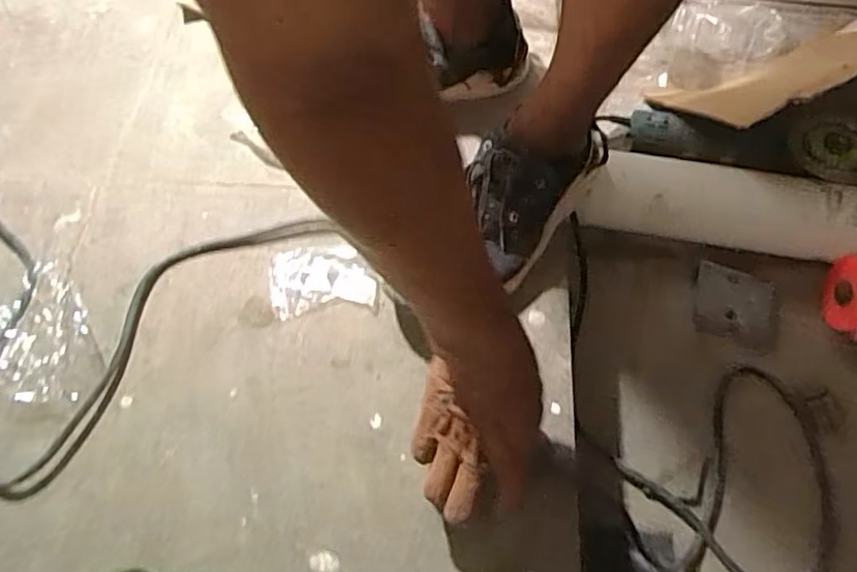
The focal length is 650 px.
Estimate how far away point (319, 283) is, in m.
0.638
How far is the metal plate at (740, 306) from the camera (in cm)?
71.4
